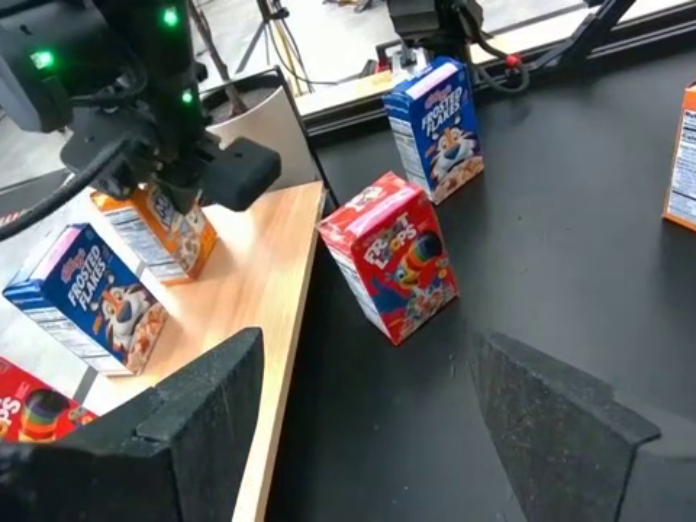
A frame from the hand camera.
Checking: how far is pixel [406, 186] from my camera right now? 13.3 in.
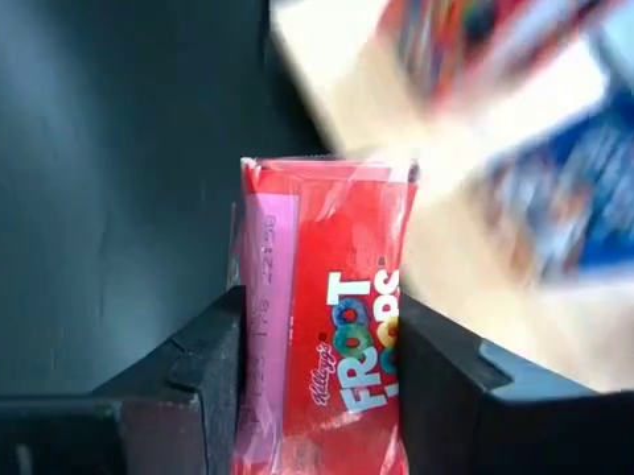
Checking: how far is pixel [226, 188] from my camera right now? 11.6 in.
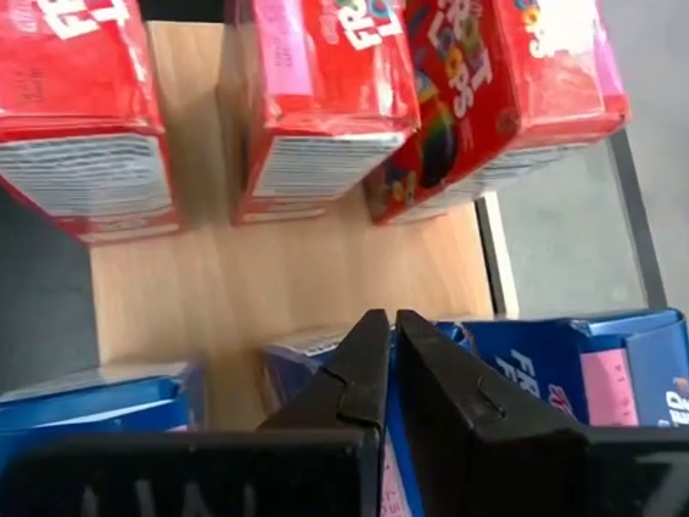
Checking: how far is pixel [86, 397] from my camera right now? 3.7 in.
